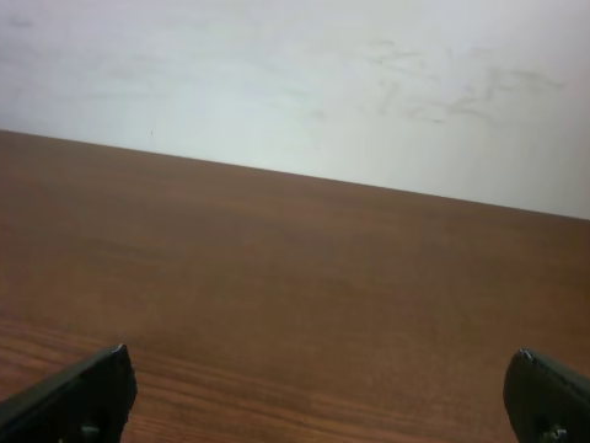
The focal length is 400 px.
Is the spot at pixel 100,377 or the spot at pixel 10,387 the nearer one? the spot at pixel 100,377
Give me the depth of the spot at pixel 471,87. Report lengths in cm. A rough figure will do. 53 centimetres
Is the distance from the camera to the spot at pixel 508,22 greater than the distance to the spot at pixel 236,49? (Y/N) N
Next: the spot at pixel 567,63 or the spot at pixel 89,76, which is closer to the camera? the spot at pixel 567,63
